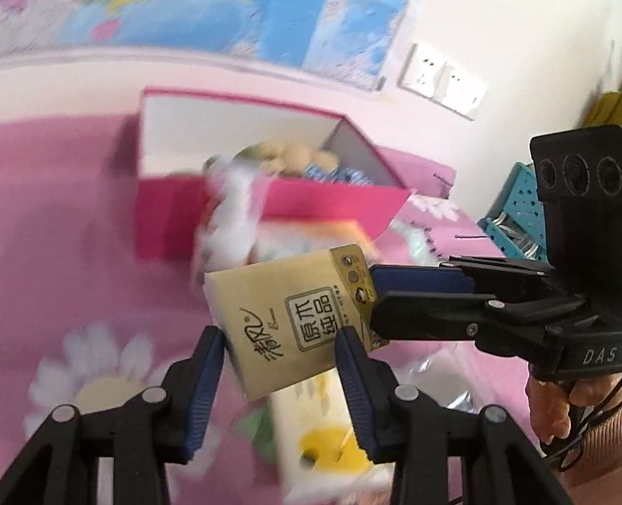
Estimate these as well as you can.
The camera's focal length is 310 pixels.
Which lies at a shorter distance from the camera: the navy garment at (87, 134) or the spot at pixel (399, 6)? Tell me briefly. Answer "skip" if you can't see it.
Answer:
skip
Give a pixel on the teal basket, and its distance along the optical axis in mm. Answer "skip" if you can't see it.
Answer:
(515, 212), 824 mm
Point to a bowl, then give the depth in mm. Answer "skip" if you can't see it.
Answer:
skip
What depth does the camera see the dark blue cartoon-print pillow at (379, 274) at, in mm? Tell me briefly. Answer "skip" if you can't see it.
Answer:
skip
